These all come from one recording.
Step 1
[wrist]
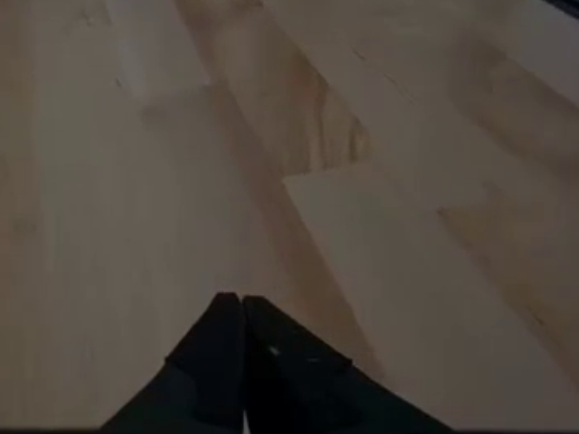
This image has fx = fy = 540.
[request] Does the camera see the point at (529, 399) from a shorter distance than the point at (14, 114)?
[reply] yes
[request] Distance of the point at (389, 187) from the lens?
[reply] Roughly 0.216 metres.
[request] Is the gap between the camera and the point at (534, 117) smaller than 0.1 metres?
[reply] no
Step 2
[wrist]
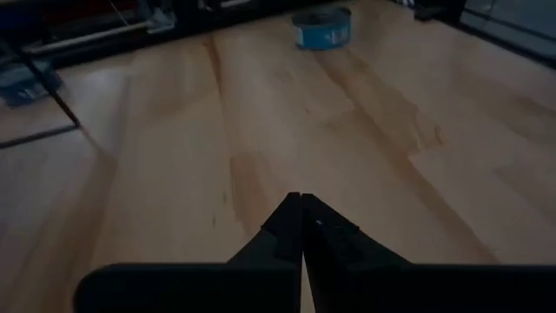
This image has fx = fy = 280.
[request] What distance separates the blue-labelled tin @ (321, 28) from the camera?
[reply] Around 0.382 metres.
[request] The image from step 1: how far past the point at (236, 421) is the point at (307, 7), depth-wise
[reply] 0.273 metres behind.
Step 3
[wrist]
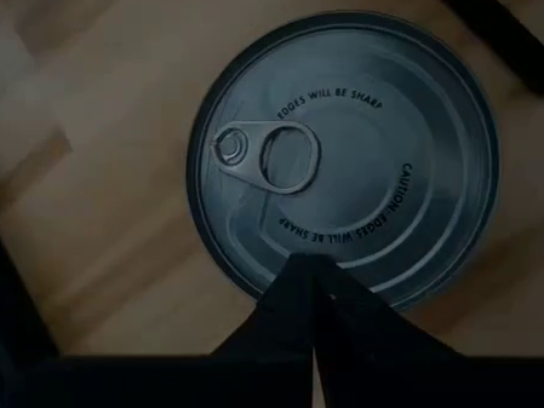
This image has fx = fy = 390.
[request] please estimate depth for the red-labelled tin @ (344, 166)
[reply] It's roughly 0.108 metres from the lens.
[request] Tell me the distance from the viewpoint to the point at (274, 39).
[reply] Close to 0.113 metres.
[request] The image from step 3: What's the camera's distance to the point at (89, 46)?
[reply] The depth is 0.155 metres.
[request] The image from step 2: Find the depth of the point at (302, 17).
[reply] Approximately 0.417 metres.
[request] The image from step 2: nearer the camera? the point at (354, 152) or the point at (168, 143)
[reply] The point at (354, 152), it seems.
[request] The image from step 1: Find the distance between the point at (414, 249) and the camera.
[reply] The camera is 0.193 metres from the point at (414, 249).
